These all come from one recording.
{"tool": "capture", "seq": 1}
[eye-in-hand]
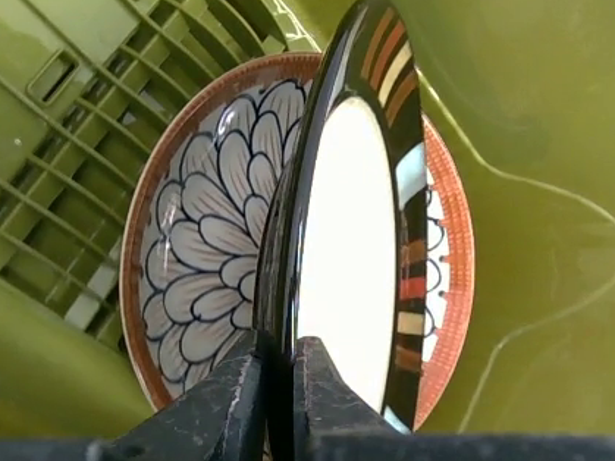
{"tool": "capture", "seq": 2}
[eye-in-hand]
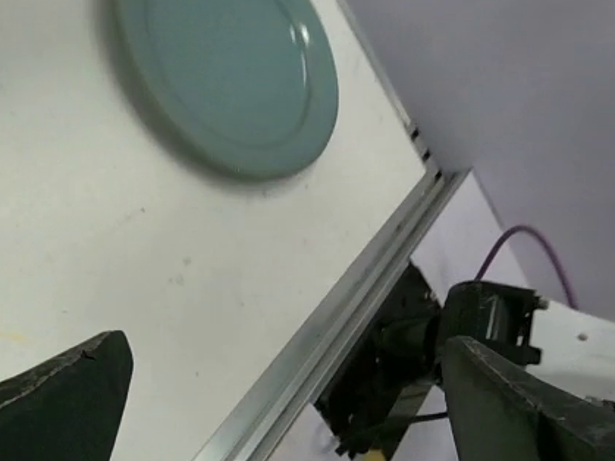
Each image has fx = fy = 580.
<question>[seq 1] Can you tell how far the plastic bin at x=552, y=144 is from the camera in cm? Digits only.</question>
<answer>29.1</answer>
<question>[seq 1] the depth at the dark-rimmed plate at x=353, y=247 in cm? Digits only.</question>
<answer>21.8</answer>
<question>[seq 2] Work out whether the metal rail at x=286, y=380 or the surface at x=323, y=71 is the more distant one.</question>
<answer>surface at x=323, y=71</answer>
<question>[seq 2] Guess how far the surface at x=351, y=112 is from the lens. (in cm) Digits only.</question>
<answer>59.1</answer>
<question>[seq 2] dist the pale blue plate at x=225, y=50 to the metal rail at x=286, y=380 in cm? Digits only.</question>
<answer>27.1</answer>
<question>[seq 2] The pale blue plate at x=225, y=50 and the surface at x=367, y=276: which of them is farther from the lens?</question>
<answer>surface at x=367, y=276</answer>
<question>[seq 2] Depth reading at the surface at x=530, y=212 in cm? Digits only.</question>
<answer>72.3</answer>
